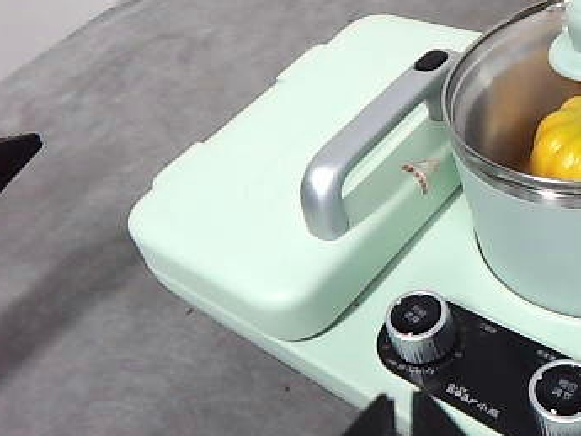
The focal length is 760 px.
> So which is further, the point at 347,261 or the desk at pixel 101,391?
The desk at pixel 101,391.
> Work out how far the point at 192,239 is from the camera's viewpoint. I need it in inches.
18.1 in.
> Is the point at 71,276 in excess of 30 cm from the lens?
Yes.
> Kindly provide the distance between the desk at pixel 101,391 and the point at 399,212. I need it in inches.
9.4 in.
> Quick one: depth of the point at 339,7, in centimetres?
79.4 cm.
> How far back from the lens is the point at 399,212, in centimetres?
42.6 cm.
